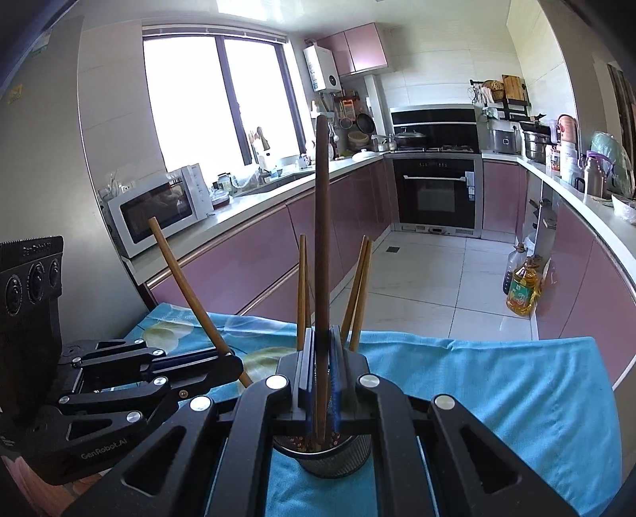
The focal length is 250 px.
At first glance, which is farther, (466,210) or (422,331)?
(466,210)

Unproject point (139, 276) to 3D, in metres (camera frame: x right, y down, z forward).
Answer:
(-0.565, 0.004, 0.618)

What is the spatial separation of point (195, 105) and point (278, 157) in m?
0.78

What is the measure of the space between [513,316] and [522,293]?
6.25 inches

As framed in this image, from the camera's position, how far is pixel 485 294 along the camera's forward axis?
1334 millimetres

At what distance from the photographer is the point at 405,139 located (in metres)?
1.98

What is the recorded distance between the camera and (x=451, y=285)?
150.4cm

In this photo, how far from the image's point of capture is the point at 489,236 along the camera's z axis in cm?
183.4

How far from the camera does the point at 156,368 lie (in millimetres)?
110

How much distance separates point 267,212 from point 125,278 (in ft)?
2.21

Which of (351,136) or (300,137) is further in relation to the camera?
(351,136)

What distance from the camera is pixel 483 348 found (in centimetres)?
26.8

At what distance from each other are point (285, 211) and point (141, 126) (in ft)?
3.23

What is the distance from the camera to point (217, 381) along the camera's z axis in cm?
12.0

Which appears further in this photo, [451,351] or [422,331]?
[422,331]

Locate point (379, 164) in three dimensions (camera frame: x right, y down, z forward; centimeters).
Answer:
(55.0, -100.4, 201.2)

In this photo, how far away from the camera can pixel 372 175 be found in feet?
6.24

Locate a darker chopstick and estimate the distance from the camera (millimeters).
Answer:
(321, 238), 108 millimeters
